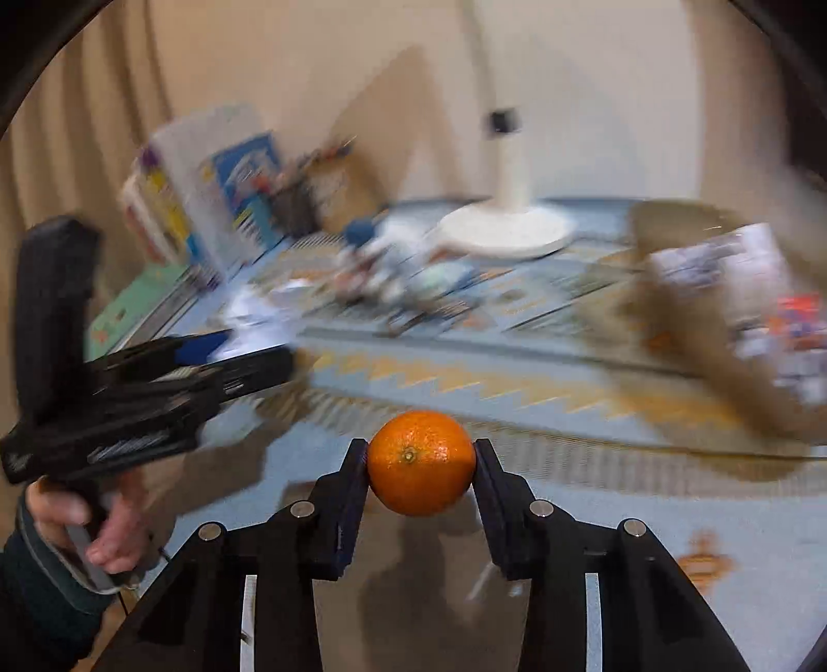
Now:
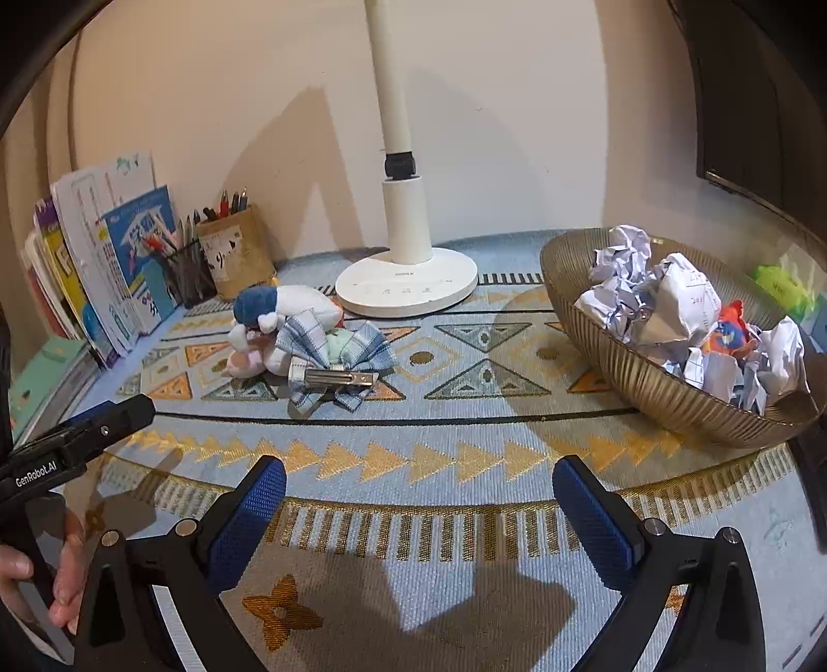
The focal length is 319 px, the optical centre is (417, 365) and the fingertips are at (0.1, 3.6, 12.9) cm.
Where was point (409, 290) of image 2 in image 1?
[507, 237]
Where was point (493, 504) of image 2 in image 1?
[553, 429]
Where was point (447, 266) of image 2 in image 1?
[546, 219]
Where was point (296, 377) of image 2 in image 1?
[392, 299]
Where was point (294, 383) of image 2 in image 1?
[390, 304]
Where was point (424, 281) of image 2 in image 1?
[522, 230]
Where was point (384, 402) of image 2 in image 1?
[472, 328]
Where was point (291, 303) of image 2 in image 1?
[392, 239]
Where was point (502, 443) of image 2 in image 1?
[573, 379]
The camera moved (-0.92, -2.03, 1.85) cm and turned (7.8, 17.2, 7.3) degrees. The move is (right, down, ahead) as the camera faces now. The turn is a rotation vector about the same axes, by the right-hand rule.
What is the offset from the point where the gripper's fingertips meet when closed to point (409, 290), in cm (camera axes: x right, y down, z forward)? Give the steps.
In image 1: (507, 237)
Lens distortion: too large to triangulate
Depth by eye ~ 29.8 cm
Right of the camera = (x - centre x) * depth / focal length = (409 - 417) * 29.8 / 319 = -0.7 cm
Down from the camera = (y - centre y) * depth / focal length = (290 - 365) * 29.8 / 319 = -7.0 cm
Offset = (right, down, depth) - fingertips = (-0.7, -7.0, 29.8) - (0.1, 3.6, 12.9) = (-0.8, -10.6, 16.9) cm
Between the fingers? no
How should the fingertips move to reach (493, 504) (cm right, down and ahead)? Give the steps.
In image 1: (553, 429)
Lens distortion: too large to triangulate
Depth by eye ~ 14.8 cm
Right of the camera ~ 3.9 cm
Down from the camera ~ 7.1 cm
Offset = (right, down, depth) - fingertips = (3.9, 7.1, 14.8) - (0.1, 3.6, 12.9) = (3.8, 3.5, 1.9) cm
Between the fingers? no
